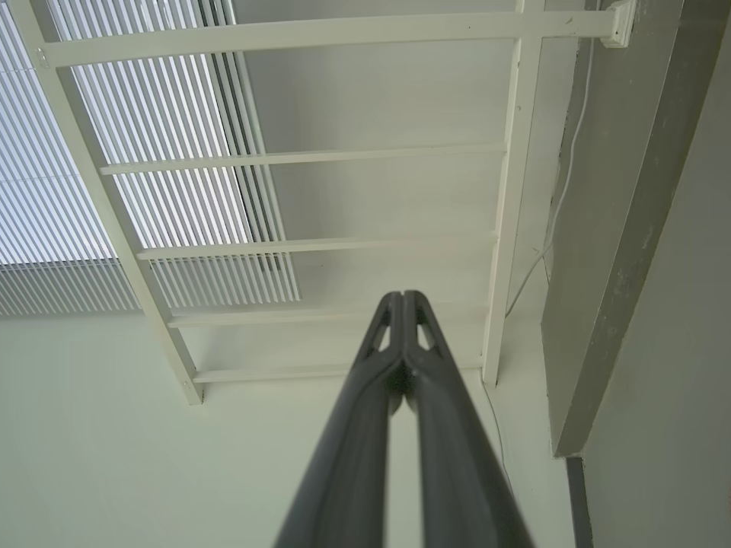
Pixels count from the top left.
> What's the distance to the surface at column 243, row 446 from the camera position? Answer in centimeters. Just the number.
106.7
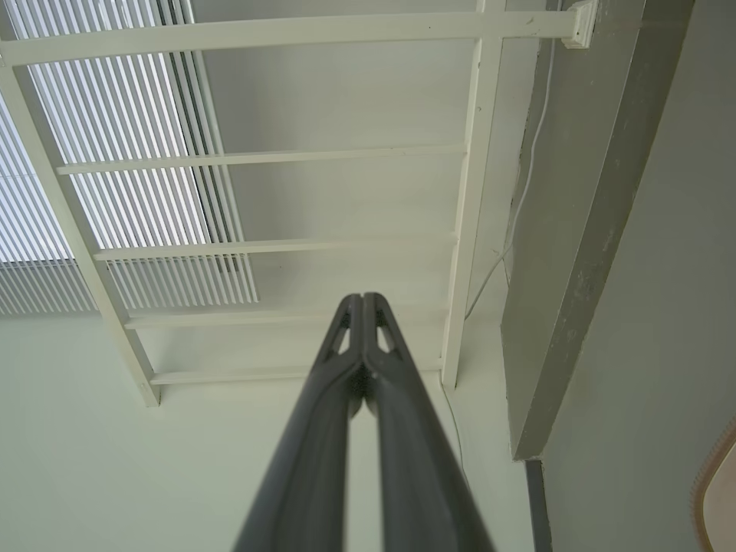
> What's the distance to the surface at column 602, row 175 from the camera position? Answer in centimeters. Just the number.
62.5
